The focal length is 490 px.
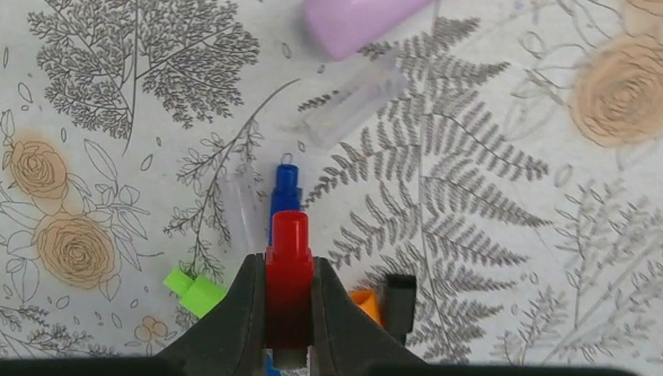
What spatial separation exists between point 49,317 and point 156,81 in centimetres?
13.5

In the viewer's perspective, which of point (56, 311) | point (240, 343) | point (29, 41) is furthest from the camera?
point (56, 311)

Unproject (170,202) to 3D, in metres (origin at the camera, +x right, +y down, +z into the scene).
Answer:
(-0.070, 0.006, 0.206)

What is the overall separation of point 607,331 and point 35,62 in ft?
0.876

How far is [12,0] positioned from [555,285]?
9.77 inches

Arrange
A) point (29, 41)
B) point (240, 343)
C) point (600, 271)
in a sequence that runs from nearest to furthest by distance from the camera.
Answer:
point (240, 343), point (29, 41), point (600, 271)

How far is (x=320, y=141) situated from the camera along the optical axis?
0.618ft

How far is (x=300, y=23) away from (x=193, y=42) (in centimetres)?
4.2

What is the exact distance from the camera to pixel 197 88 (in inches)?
7.44

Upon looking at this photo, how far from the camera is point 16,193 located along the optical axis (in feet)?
0.682

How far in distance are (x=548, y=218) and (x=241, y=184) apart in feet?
0.413

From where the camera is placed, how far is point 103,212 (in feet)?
0.686

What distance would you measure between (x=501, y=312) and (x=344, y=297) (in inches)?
5.31

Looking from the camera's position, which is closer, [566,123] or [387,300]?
[566,123]

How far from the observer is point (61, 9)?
18.1cm

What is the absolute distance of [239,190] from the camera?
0.203 metres

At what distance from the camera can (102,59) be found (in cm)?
18.7

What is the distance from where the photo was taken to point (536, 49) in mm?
180

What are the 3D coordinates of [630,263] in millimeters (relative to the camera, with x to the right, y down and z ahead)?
(123, 31, 206)

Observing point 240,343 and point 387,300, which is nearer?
point 240,343

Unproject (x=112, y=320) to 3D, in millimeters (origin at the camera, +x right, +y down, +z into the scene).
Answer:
(-108, 65, 229)

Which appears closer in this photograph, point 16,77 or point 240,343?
point 240,343

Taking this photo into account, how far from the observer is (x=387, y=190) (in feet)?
0.656
